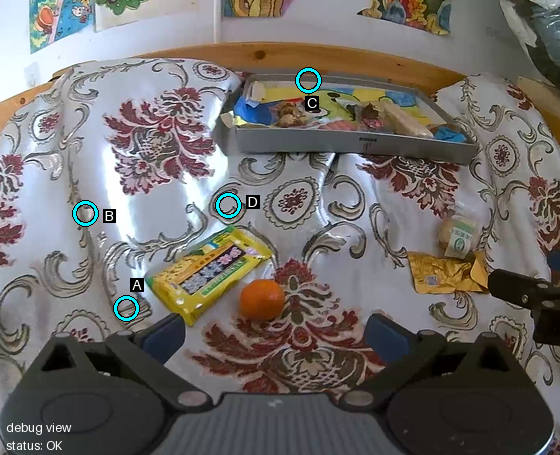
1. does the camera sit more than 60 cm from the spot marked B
no
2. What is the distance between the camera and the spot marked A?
Estimated at 18.3 cm.
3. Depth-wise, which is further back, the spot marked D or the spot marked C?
The more distant is the spot marked C.
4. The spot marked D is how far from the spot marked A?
Roughly 16.8 cm in a straight line.
